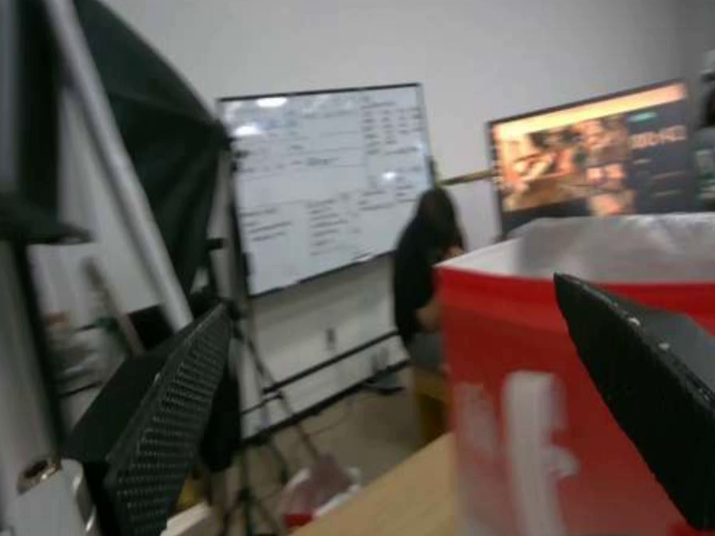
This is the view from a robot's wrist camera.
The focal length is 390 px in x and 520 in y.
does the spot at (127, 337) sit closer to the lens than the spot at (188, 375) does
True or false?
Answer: False.
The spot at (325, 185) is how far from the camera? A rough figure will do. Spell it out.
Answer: Two hundred fifty-seven centimetres.
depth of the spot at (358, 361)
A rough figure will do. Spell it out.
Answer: Two hundred ninety-nine centimetres.
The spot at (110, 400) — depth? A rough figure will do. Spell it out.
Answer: Eight centimetres.
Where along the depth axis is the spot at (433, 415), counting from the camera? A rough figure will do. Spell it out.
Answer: One hundred ninety-eight centimetres.
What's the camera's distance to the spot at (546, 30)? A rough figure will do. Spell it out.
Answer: Three hundred fifty-two centimetres.
